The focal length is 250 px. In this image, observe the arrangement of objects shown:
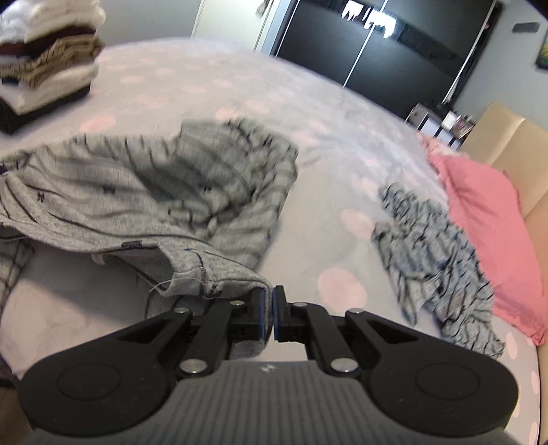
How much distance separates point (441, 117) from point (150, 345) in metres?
2.189

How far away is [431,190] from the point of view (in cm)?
69.9

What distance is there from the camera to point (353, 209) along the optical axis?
1.477ft

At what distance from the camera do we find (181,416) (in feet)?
0.128

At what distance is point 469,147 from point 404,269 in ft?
4.988

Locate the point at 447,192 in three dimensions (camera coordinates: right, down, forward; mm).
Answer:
(629, -137, 748)

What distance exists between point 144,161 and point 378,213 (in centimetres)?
41.7

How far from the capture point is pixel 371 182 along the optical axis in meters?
0.553

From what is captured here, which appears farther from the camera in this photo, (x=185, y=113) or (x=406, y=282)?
(x=185, y=113)

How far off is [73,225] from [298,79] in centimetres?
120.1

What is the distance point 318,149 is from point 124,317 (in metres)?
0.517

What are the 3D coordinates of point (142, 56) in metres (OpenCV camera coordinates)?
(-0.502, -0.685, 0.745)

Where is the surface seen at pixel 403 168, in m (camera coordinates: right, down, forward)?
(0.420, -0.198, 0.720)

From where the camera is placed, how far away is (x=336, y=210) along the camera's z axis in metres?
0.429

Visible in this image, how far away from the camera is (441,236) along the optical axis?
0.364 m

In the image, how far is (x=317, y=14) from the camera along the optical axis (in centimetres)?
175.9

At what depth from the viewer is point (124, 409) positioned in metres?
0.037

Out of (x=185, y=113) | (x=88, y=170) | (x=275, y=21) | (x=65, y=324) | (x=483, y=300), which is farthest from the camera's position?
(x=275, y=21)

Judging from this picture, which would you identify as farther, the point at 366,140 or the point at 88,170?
the point at 366,140

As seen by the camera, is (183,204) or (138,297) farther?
(183,204)

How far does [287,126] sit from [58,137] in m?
0.518

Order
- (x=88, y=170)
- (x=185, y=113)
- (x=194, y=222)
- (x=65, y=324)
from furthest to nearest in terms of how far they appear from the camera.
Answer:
(x=185, y=113)
(x=194, y=222)
(x=88, y=170)
(x=65, y=324)

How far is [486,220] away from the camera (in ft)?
1.783
